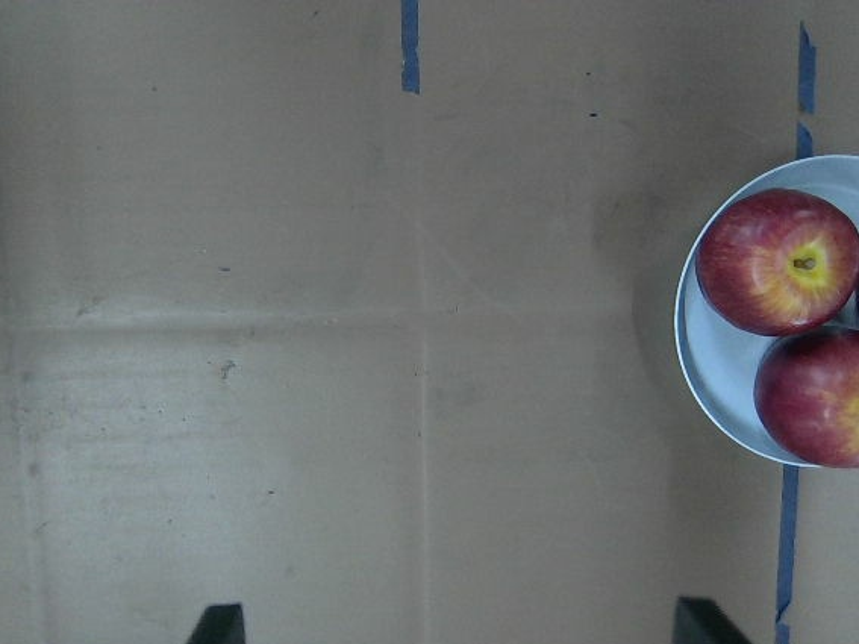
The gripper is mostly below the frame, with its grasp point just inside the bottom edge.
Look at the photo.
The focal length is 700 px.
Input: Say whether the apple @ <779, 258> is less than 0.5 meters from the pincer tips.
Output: Yep.
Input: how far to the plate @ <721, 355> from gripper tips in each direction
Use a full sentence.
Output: Move 0.177 meters to the right, 0.037 meters up and 0.269 meters forward.
